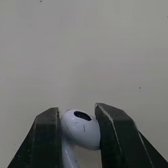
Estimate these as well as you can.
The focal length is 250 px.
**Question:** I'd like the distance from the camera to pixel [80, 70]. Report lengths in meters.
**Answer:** 0.119 meters

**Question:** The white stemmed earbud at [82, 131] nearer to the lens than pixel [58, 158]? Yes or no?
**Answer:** No

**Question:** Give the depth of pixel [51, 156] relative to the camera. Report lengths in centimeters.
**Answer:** 6.8 centimeters

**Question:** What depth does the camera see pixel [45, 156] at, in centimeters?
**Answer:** 6.8 centimeters

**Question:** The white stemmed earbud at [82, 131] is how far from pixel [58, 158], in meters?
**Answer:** 0.022 meters

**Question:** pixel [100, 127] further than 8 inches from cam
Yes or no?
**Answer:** No

